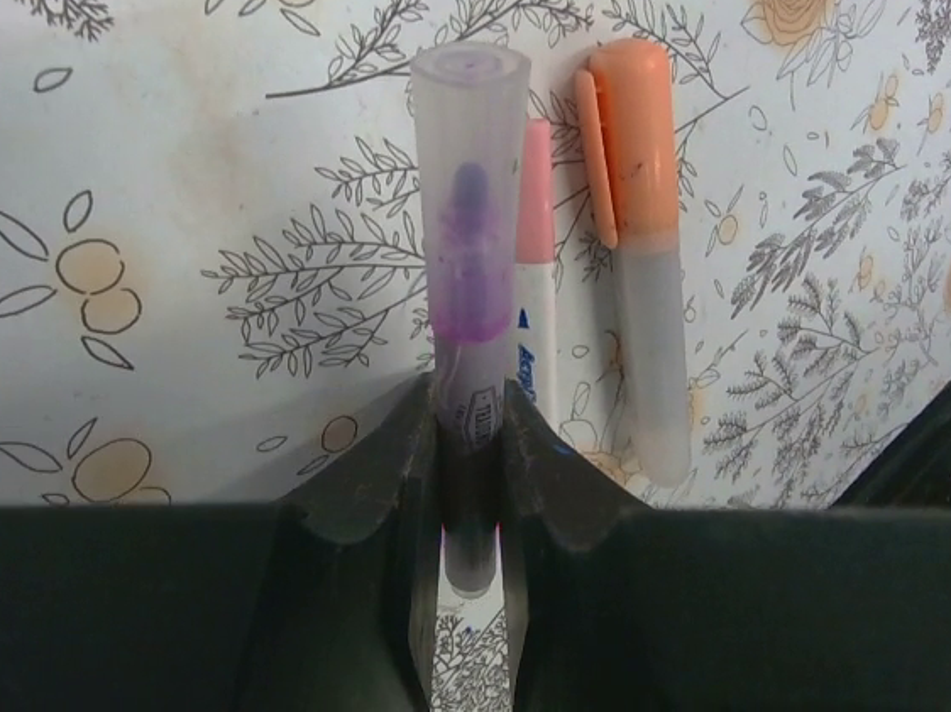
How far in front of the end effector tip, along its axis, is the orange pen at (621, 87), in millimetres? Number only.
43
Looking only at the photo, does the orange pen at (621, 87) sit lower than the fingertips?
no
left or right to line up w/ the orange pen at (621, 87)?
right
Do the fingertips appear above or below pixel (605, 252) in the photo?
below
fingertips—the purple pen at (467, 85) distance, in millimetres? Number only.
81
